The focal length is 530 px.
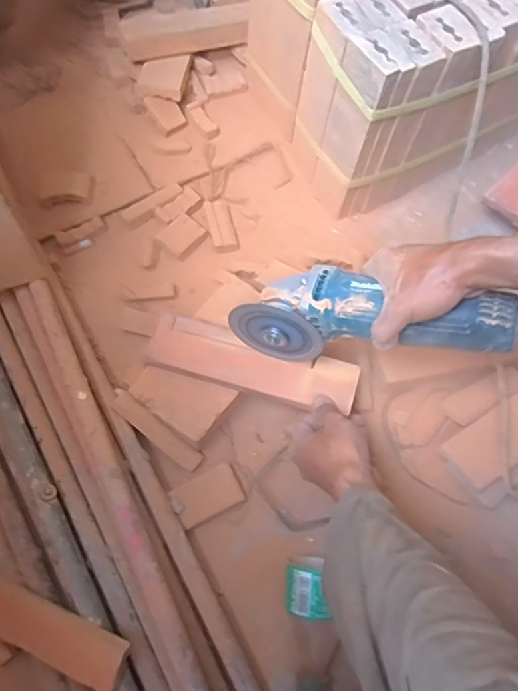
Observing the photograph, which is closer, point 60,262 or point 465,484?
point 465,484

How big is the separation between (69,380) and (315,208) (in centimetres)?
40.8

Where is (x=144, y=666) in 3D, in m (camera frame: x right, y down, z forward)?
(-0.108, 0.302, 0.497)

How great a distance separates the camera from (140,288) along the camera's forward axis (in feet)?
2.206

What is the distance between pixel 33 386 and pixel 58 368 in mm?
51

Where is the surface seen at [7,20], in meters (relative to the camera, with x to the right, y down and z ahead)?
(-0.390, -0.505, 0.822)

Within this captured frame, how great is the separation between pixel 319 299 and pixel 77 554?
1.133 ft

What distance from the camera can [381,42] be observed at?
543mm

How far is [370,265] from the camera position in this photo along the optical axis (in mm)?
508

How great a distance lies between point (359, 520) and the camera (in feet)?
1.296

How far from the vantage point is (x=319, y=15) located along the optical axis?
58.0 centimetres

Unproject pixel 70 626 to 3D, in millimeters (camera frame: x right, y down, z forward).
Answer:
(-172, 258, 485)

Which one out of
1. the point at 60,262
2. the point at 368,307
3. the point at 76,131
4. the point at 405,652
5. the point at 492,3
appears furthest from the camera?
the point at 76,131

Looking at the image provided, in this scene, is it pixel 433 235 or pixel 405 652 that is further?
pixel 433 235

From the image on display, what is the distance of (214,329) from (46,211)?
0.297m

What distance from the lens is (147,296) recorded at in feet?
2.199

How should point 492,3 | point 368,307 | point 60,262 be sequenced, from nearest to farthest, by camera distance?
point 368,307 < point 492,3 < point 60,262

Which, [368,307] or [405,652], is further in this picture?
[368,307]

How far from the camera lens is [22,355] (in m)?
0.617

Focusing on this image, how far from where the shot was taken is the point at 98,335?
0.654 meters

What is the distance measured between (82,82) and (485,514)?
810mm

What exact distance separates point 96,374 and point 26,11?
62.9cm

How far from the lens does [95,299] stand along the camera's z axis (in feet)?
2.196
